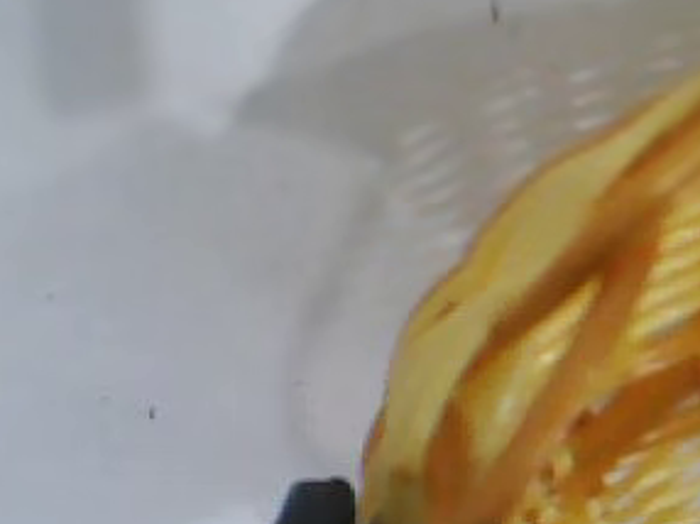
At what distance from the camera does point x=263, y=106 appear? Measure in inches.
8.3
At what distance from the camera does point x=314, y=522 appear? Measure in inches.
4.3
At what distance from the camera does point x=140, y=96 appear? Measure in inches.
8.1
